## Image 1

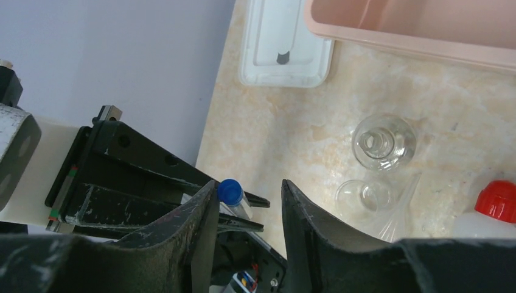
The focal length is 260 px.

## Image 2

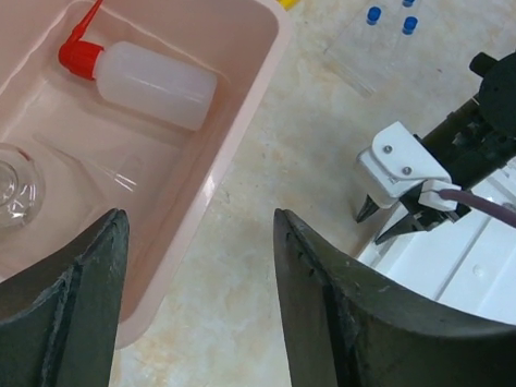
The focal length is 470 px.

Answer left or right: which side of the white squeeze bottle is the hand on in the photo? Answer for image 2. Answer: right
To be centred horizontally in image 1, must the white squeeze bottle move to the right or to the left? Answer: left
